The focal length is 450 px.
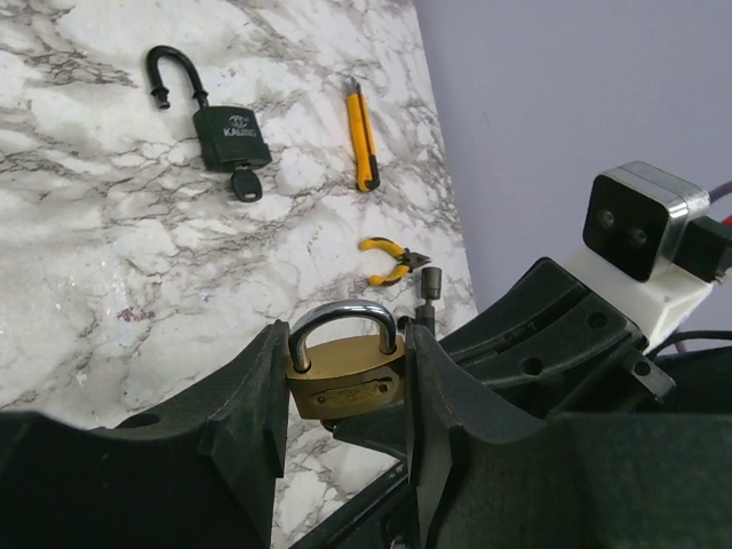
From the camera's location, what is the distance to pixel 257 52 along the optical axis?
1.447 ft

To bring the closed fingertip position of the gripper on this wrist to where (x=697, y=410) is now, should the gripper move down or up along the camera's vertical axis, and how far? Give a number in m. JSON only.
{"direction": "down", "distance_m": 0.044}

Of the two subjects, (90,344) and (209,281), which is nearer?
(90,344)

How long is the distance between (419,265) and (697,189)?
438mm

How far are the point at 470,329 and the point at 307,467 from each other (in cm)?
26.8

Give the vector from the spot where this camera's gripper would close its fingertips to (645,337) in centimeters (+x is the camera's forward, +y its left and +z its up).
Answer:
(3.7, -12.2, -0.5)

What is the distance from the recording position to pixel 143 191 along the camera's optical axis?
31.8cm

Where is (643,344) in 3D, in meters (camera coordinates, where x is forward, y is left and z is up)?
(0.185, -0.114, -0.027)

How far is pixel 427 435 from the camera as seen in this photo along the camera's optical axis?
8.4 centimetres

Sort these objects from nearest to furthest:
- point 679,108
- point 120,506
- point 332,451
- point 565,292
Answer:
point 120,506, point 565,292, point 332,451, point 679,108

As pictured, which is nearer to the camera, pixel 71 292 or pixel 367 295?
pixel 71 292

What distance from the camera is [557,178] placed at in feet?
2.322

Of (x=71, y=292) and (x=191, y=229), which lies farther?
(x=191, y=229)

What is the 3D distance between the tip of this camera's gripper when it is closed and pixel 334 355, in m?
0.017

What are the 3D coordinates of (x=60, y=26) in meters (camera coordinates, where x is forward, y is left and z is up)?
(0.291, 0.203, 0.166)

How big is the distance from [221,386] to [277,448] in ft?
0.084

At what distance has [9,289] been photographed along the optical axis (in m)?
0.245

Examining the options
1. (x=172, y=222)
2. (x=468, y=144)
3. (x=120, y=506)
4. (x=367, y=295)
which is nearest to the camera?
(x=120, y=506)

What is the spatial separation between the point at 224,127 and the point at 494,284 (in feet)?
1.798

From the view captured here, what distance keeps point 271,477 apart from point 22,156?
26.8 cm

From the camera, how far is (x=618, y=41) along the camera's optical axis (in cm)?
65.0

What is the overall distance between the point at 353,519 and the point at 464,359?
326 millimetres

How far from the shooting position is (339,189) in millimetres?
509

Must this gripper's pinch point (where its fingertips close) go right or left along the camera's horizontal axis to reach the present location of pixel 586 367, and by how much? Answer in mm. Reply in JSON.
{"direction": "right", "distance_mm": 94}

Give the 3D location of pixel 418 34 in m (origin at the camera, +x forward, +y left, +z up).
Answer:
(0.784, -0.085, 0.432)

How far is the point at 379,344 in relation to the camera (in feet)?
0.442

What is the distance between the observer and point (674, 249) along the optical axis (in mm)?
187
